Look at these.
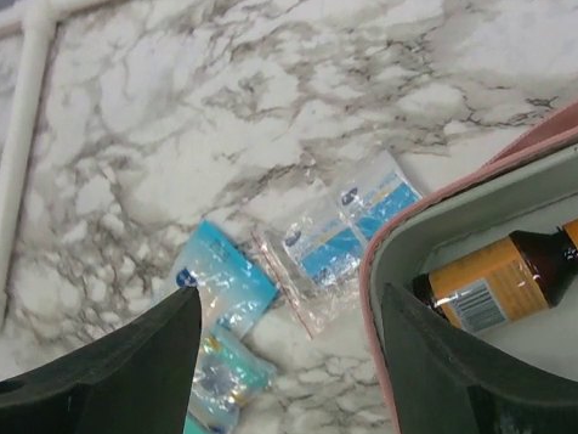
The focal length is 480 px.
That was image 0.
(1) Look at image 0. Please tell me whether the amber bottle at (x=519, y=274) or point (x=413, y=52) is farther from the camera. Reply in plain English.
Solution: Point (x=413, y=52) is further.
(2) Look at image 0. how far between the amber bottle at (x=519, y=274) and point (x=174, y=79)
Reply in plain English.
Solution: 35.8 cm
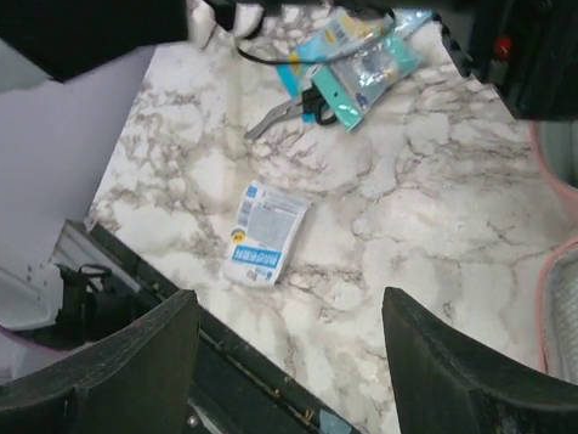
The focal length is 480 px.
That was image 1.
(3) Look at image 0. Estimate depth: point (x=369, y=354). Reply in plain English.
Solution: 31.5 cm, roughly.
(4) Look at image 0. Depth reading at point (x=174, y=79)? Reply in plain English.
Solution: Close to 46.1 cm.
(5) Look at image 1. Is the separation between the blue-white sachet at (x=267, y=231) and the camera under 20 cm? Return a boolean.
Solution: false
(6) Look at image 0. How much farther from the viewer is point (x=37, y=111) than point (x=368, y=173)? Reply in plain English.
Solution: 23.7 cm farther.
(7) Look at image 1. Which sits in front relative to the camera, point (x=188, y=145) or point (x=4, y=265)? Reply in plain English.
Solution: Point (x=4, y=265) sits closer.
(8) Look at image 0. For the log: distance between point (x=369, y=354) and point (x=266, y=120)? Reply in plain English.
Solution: My estimate is 20.2 cm.
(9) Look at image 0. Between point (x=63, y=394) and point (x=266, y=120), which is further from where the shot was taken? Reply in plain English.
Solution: I'd go with point (x=266, y=120).
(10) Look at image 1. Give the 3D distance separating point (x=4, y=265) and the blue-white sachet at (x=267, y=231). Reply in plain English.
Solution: I'd say 24.2 cm.
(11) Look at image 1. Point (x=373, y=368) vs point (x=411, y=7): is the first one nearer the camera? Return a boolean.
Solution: false
